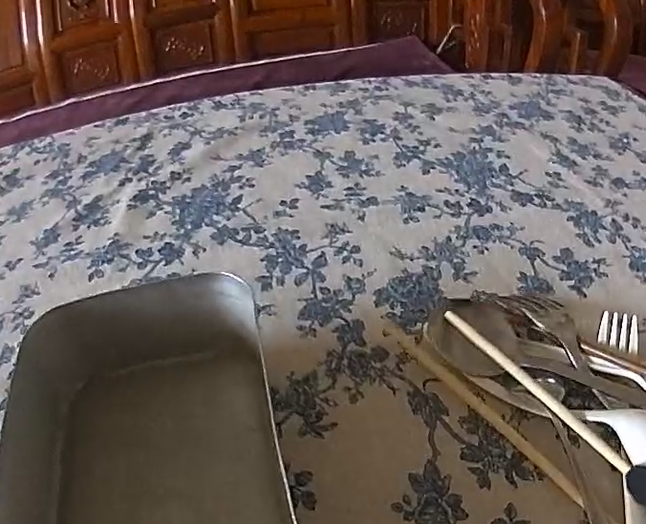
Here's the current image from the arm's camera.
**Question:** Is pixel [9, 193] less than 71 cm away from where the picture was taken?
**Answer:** yes

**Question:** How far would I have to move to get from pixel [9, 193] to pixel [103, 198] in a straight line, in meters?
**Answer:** roughly 0.141 m

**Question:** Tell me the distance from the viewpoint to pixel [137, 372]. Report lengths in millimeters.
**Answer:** roughly 315 mm

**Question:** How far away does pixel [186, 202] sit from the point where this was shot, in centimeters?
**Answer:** roughly 48.2 cm

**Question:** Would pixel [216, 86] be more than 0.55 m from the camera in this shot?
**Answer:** yes

